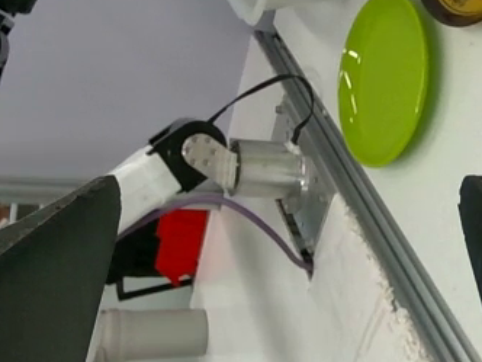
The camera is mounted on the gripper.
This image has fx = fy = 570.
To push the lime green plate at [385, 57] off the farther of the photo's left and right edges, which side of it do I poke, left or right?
right

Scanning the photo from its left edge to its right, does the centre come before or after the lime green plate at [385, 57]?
before

